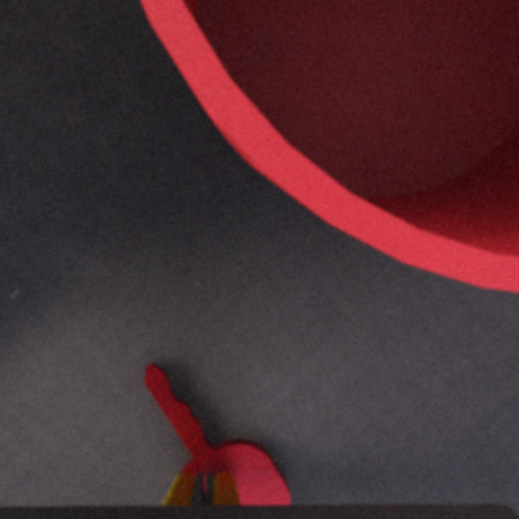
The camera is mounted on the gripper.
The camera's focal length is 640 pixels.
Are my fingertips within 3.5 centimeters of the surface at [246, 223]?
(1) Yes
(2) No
2
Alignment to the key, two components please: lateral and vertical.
right 0.4 centimeters, then up 0.8 centimeters
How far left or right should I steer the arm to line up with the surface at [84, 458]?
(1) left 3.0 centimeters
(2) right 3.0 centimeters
1
